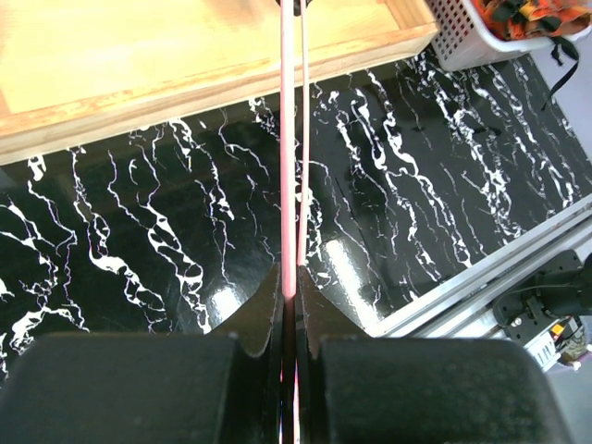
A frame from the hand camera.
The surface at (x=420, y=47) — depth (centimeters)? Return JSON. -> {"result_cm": 53.9}
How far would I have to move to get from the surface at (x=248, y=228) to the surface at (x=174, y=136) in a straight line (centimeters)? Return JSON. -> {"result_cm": 13.0}
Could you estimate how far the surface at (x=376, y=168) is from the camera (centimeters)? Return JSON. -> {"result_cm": 48.1}
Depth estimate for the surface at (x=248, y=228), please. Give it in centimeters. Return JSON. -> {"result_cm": 39.9}
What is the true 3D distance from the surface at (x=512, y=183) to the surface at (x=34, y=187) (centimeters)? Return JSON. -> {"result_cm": 63.4}
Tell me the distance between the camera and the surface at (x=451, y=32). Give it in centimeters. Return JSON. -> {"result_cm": 51.6}
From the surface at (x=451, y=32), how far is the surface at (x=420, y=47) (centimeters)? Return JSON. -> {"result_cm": 4.6}
